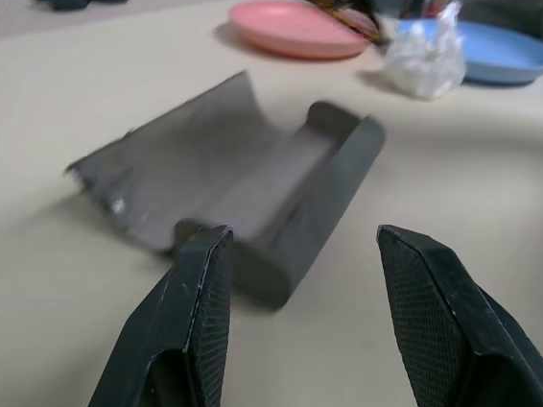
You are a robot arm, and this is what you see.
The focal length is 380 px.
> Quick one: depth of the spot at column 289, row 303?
6.4 in
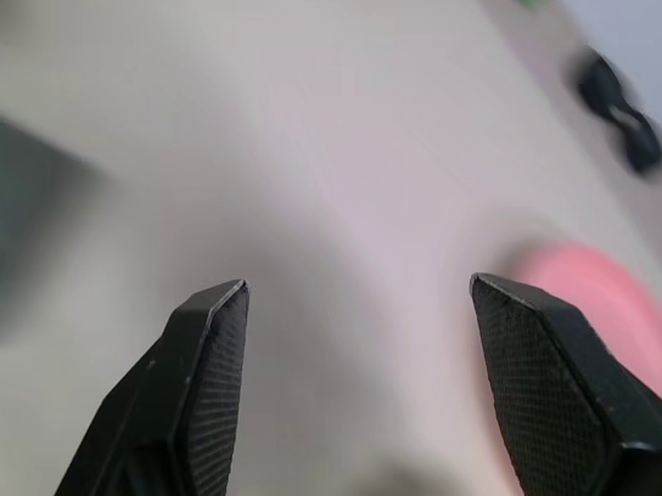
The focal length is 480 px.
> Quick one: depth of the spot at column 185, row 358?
2.7 in
